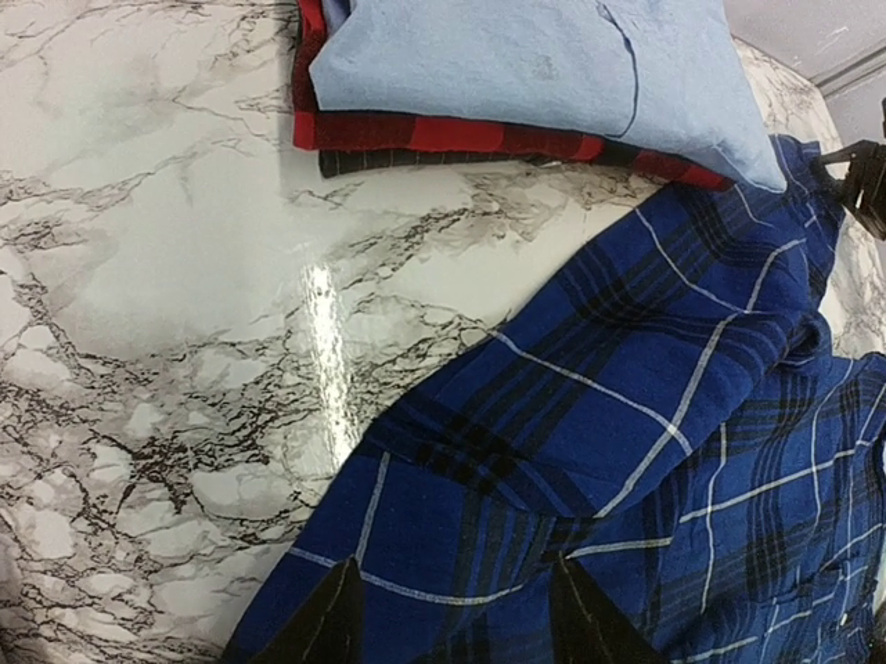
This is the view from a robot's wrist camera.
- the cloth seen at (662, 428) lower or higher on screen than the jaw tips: higher
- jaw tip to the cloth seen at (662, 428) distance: 107 mm
